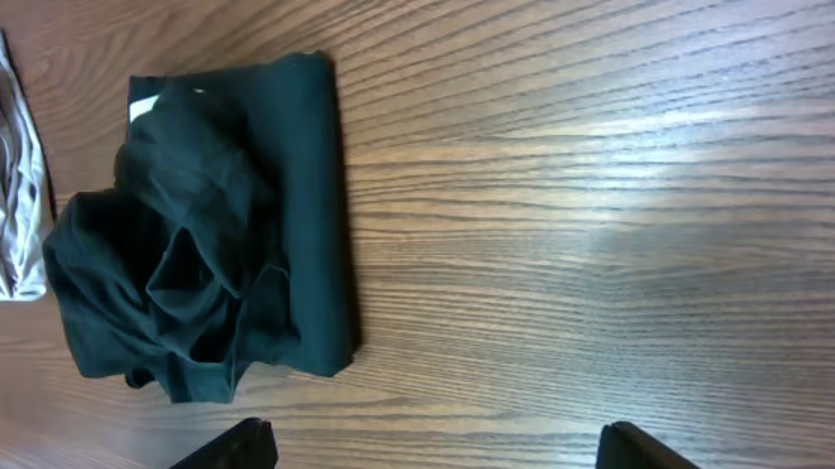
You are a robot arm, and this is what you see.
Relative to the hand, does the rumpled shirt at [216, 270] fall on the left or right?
Left.
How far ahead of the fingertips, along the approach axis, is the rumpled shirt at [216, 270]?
Roughly 188 millimeters.
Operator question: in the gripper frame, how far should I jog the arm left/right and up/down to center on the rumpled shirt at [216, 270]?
Left by 130 millimeters, then down by 49 millimeters.
